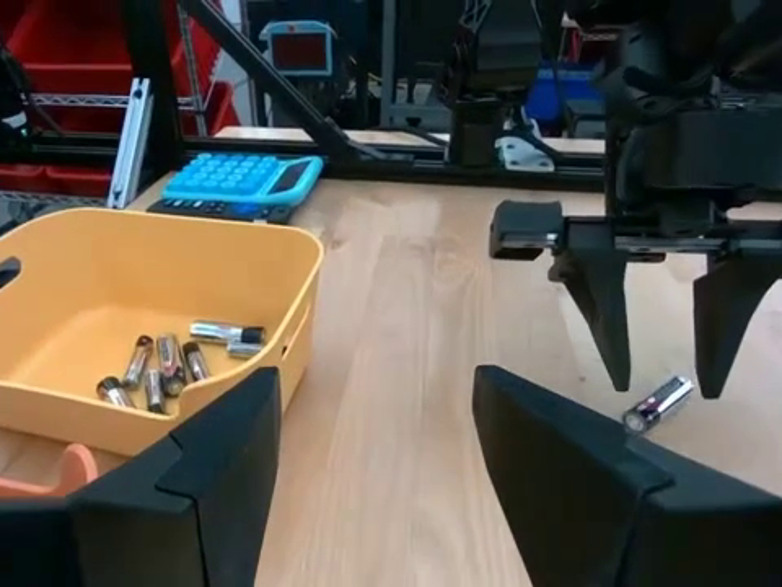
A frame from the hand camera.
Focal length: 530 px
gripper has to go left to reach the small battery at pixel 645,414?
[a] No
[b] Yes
a

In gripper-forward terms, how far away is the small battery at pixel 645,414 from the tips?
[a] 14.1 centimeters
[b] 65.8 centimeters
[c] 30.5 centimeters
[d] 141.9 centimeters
a

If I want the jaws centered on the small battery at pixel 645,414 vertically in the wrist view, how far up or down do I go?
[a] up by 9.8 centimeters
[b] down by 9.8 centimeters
b

